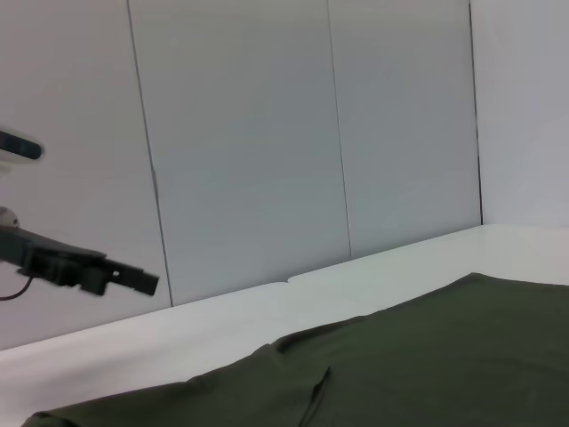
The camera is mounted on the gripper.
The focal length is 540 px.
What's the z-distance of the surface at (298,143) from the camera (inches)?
~40.7 in.
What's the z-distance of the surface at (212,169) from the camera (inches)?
~37.0 in.
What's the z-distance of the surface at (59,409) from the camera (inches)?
~20.3 in.
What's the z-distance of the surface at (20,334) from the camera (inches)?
~30.8 in.
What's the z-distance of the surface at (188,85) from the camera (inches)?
~35.7 in.
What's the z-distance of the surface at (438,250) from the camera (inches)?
~43.2 in.
